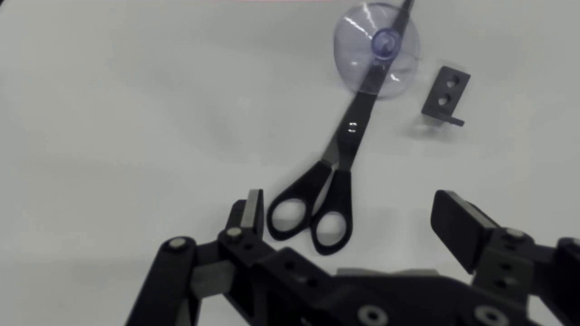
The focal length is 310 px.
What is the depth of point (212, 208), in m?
0.18
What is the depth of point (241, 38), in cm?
15.7
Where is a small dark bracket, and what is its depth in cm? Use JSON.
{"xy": [446, 93], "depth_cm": 16.7}
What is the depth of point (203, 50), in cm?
15.7
